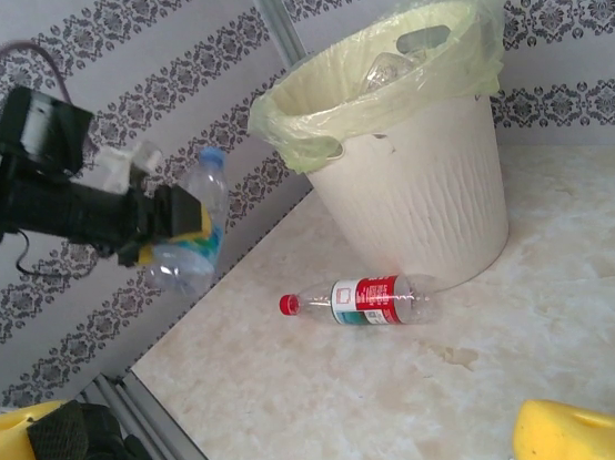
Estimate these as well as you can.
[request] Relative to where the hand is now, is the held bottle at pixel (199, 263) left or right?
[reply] left
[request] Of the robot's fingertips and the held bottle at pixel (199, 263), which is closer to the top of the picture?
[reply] the held bottle at pixel (199, 263)
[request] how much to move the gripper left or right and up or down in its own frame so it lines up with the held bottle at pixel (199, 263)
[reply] left by 4.4 inches, then down by 6.0 inches
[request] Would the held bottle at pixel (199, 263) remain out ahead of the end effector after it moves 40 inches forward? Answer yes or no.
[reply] no
